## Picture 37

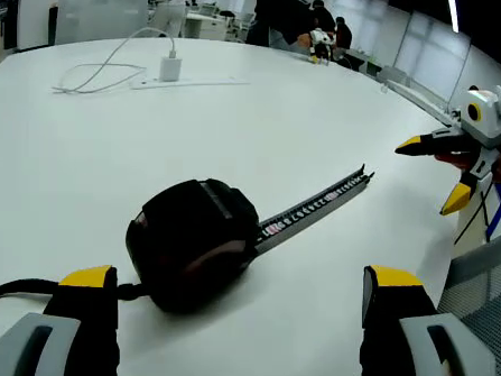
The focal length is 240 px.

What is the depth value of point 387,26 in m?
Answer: 3.8 m
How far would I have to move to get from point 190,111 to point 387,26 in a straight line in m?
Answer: 5.8 m
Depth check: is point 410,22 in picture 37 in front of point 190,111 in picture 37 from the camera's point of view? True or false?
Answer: false
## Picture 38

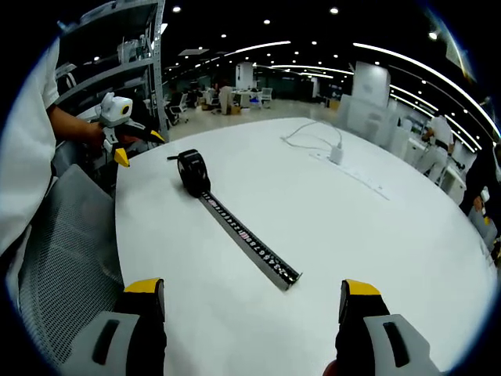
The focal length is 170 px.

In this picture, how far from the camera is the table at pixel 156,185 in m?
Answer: 0.3 m
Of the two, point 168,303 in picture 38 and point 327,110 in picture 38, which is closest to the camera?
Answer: point 168,303 in picture 38
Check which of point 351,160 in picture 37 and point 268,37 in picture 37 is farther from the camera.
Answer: point 268,37 in picture 37
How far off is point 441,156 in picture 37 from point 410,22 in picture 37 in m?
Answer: 5.6 m
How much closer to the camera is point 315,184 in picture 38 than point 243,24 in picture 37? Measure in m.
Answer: 4.0 m
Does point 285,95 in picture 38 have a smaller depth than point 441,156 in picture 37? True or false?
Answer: false
